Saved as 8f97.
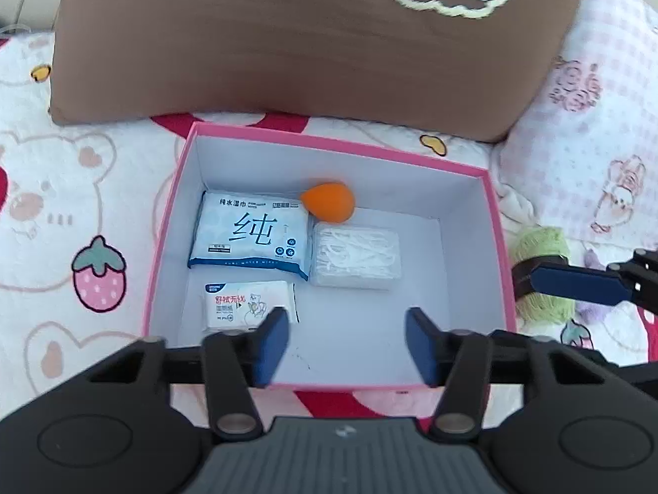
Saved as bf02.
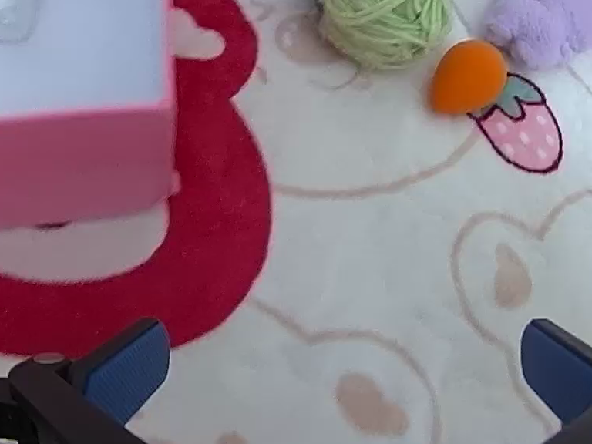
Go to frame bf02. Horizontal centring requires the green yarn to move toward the left.
